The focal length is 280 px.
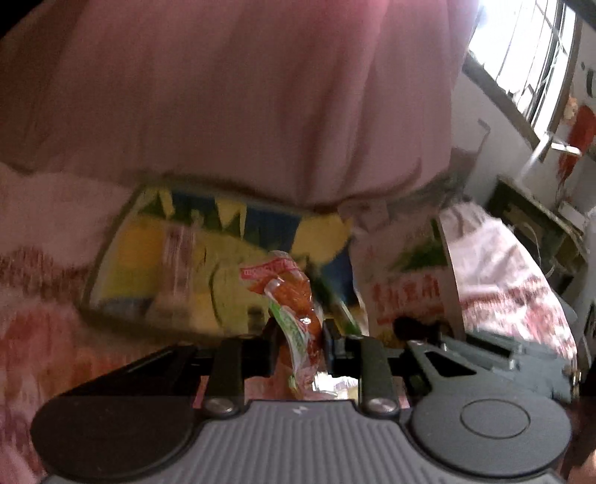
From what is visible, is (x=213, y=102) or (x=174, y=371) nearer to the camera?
(x=174, y=371)

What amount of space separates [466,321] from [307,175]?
40.9 cm

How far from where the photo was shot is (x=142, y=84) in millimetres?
377

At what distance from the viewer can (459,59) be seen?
43.9 centimetres

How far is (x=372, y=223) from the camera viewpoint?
2.023 feet

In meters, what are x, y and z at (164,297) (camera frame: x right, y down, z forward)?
(-0.131, 0.037, 0.239)

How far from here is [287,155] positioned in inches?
20.08

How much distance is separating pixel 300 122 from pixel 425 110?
0.26 metres

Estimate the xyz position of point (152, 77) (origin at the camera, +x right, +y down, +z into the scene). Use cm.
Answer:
(-27.9, -33.9, 37.8)

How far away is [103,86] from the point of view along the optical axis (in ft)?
1.12

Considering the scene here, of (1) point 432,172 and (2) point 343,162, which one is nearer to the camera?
(2) point 343,162

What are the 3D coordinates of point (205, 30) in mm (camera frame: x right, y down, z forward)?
(-178, -424, 357)

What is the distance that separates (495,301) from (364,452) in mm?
610

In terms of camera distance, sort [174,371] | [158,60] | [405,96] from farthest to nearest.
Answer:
[405,96], [158,60], [174,371]

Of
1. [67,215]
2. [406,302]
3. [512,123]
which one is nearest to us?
[406,302]

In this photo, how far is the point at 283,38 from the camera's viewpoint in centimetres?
39.5

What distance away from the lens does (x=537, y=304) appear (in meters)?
0.47

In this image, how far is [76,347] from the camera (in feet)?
0.61

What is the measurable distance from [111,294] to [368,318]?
0.27 meters

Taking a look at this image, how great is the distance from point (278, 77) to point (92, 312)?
48.2 centimetres

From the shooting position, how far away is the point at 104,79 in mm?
334

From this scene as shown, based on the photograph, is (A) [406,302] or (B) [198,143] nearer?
(A) [406,302]

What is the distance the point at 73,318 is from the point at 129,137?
387 mm
